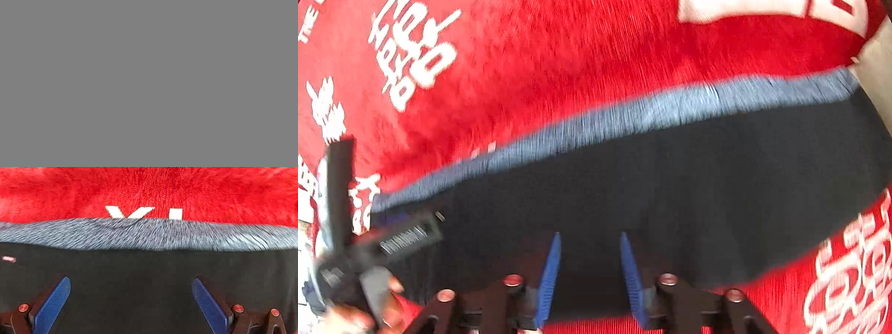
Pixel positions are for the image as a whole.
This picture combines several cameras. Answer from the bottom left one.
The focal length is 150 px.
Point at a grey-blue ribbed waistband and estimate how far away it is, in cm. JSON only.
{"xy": [141, 234], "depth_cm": 15.4}
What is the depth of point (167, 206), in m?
0.179
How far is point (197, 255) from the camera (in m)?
0.141
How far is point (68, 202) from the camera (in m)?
0.193
